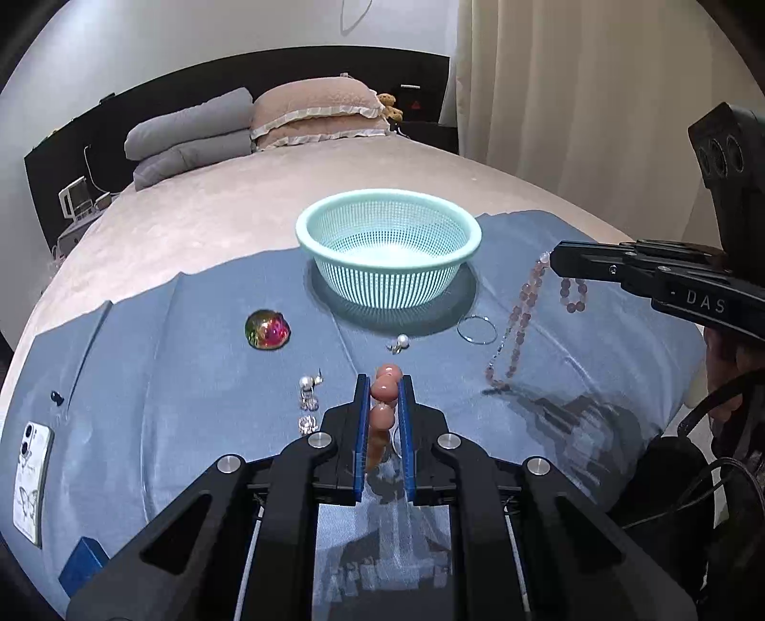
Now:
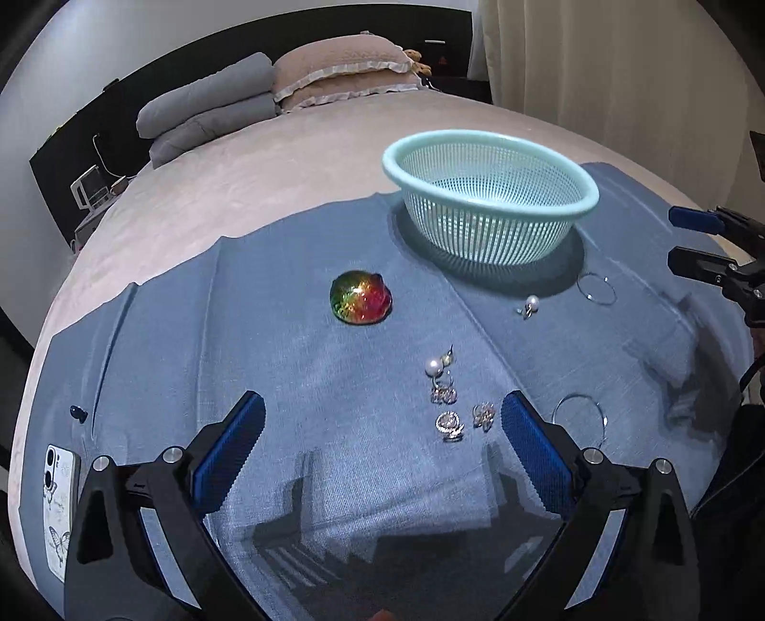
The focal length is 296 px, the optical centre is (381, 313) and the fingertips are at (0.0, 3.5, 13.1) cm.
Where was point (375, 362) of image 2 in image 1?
[267, 378]
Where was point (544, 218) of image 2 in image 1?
[419, 269]
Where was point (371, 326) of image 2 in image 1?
[271, 351]
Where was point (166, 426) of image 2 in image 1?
[122, 412]
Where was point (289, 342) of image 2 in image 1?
[214, 359]
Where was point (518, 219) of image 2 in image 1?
[395, 272]
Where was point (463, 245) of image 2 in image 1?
[352, 293]
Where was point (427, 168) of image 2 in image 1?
[336, 227]
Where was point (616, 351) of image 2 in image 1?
[473, 381]
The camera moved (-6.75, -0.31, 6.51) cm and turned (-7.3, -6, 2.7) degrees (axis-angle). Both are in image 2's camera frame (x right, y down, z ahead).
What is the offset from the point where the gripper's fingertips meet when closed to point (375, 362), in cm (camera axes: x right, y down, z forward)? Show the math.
Match in image 1: (267, 378)
Lens distortion: too large to triangulate
Estimated depth: about 19.0 cm
Right of the camera = (x - centre x) * depth / focal length = (375 - 381) * 19.0 / 296 = -0.4 cm
Down from the camera = (y - centre y) * depth / focal length = (362 - 313) * 19.0 / 296 = 3.1 cm
Offset = (right, down, depth) - fingertips = (-0.4, 3.1, 19.0) - (0.0, 3.5, 13.1) = (-0.4, -0.4, 5.9) cm
If I closed now, would that point be between the fingertips? no
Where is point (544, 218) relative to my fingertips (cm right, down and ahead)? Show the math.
Match in image 1: (419, 269)
Lens distortion: too large to triangulate
Estimated depth: about 16.4 cm
Right of the camera: about 10.6 cm
Down from the camera: about -6.2 cm
Offset = (right, down, depth) - fingertips = (10.6, -6.2, 16.4) - (0.0, 3.5, 13.1) = (10.6, -9.7, 3.3) cm
If I closed now, would that point be between the fingertips? no
